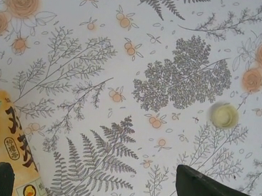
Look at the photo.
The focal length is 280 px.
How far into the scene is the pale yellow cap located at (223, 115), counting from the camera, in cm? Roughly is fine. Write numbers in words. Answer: thirty-six centimetres
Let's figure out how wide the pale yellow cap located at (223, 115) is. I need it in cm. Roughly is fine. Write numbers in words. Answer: four centimetres
